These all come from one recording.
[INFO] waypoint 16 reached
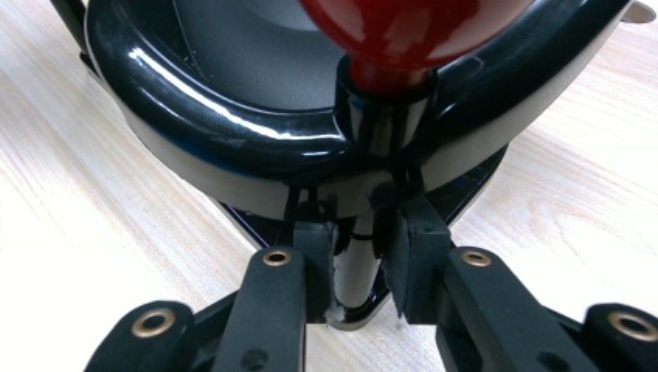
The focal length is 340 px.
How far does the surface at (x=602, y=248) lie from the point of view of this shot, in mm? Somewhere near 163 millimetres.
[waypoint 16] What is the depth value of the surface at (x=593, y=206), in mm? Estimated at 177 millimetres.
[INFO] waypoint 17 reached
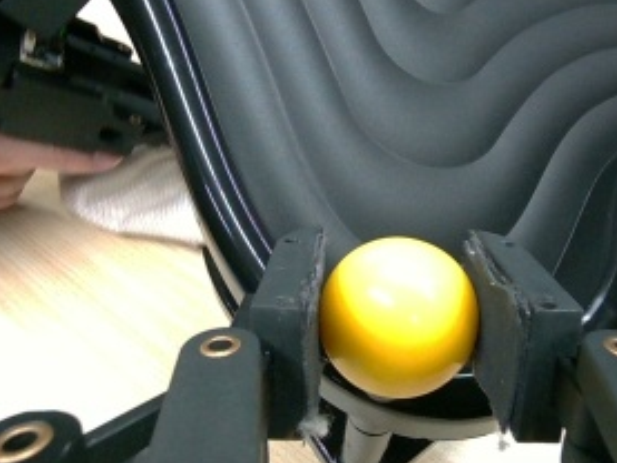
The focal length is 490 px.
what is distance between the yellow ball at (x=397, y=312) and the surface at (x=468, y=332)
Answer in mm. The distance is about 15 millimetres.
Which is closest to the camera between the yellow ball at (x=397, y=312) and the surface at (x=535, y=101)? I'd say the yellow ball at (x=397, y=312).
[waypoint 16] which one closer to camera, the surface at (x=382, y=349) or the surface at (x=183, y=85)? The nearer one is the surface at (x=183, y=85).
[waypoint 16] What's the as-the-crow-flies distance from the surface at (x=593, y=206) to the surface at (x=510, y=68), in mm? Around 164 millimetres.
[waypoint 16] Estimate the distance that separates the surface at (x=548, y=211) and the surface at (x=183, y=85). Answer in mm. Straight line: 184 millimetres.
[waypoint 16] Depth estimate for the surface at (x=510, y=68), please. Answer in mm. 59 millimetres or so.
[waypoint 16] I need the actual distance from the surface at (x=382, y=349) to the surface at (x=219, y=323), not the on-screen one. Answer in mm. Straight line: 93 millimetres.
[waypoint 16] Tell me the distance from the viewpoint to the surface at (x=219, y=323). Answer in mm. Depth: 65 millimetres.
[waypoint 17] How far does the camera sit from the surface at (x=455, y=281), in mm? It's 89 millimetres away.
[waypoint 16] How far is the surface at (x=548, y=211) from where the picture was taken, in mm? The surface at (x=548, y=211) sits about 176 millimetres away.
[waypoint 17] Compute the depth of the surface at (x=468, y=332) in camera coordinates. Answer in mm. Maybe 87 millimetres.
